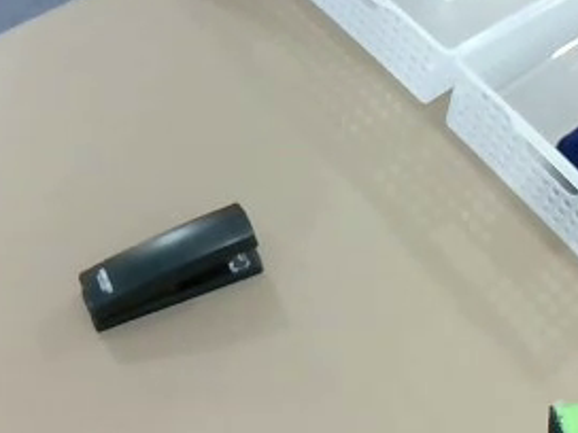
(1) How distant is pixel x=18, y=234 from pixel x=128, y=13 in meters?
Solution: 0.226 m
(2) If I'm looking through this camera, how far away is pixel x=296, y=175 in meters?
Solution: 0.570 m
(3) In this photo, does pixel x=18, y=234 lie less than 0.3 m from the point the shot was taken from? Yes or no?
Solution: No
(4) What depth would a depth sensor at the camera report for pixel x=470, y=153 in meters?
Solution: 0.599 m
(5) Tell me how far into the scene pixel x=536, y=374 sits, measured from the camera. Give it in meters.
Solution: 0.508 m
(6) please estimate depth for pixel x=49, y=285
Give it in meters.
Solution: 0.503 m
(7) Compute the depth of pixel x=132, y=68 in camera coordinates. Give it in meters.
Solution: 0.606 m
